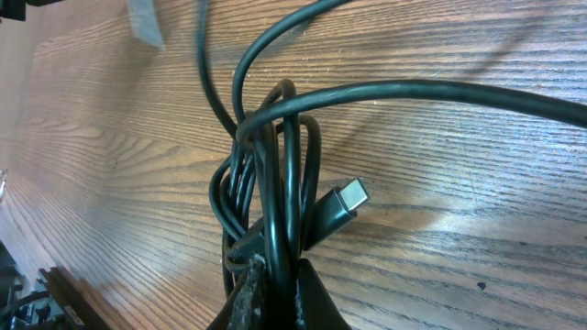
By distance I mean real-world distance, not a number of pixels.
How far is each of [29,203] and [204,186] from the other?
0.500 meters

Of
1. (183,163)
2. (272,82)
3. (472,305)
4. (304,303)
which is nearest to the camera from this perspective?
(304,303)

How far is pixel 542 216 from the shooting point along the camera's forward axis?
0.124 m

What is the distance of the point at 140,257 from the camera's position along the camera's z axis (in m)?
0.300

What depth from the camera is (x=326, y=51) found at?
200 mm

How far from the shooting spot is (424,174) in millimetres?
154

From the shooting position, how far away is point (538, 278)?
0.400ft

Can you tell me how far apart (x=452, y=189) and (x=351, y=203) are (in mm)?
80

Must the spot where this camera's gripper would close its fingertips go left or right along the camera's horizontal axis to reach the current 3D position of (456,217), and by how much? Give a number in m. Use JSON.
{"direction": "right", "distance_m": 0.080}

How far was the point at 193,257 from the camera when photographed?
0.827 feet

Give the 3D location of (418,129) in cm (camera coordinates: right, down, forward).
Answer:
(6.8, -1.8, 15.8)

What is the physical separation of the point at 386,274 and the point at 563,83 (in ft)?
0.388

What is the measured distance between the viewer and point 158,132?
0.312 m

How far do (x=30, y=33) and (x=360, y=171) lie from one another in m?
0.874

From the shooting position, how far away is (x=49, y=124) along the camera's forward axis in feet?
1.772

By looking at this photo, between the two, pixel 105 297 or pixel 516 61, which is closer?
pixel 516 61

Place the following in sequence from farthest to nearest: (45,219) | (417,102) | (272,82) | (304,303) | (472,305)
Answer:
(45,219) → (272,82) → (417,102) → (472,305) → (304,303)

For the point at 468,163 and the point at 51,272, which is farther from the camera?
the point at 51,272

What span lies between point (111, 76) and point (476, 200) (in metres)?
0.447

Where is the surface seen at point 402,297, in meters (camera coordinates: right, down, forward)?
(0.057, 0.069, 0.152)

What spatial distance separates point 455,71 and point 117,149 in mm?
363

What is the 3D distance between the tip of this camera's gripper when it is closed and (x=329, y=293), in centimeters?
9.4

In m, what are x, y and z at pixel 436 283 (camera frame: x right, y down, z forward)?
(0.070, 0.059, 0.144)

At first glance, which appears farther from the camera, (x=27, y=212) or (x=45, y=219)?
(x=27, y=212)

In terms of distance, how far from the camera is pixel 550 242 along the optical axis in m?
0.121

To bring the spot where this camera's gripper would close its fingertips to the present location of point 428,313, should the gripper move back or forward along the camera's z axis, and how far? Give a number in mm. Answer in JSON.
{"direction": "forward", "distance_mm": 49}

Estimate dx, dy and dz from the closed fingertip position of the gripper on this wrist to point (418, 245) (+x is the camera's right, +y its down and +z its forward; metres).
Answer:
(0.065, 0.007, 0.056)
